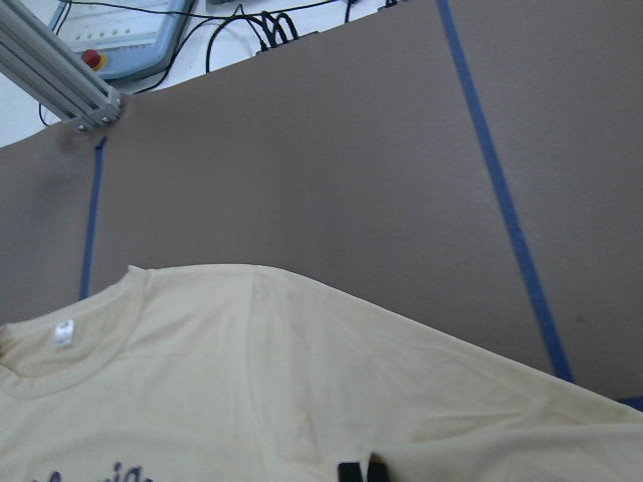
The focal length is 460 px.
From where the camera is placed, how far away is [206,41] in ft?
2.350

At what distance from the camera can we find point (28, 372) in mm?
440

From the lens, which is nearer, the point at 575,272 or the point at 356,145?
the point at 575,272

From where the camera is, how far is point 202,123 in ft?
1.640

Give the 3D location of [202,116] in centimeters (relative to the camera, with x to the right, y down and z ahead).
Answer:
(-13.0, -13.3, 50.4)

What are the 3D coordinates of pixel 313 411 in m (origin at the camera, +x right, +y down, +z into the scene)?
(-0.006, 0.127, 0.343)

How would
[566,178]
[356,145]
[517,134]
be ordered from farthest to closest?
[356,145] > [517,134] > [566,178]

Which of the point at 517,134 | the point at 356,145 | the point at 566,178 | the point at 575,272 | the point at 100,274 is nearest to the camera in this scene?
the point at 575,272

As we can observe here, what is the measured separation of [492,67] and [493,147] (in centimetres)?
8.3

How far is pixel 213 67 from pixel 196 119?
222 mm

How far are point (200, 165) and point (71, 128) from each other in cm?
18.9

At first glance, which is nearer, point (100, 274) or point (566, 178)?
point (566, 178)

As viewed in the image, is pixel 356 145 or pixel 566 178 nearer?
pixel 566 178

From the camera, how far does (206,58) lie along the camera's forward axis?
27.32 inches

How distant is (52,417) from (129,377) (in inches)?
3.22

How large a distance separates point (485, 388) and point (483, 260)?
0.092 meters

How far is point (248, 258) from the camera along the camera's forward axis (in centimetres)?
41.4

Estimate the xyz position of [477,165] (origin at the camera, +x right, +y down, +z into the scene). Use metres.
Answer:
(0.126, -0.061, 0.379)

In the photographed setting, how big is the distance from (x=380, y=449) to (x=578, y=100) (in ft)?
1.015

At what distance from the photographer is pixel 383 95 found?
0.437 m

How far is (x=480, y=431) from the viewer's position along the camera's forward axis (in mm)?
304

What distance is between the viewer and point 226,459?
1.145ft

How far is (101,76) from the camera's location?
727 mm
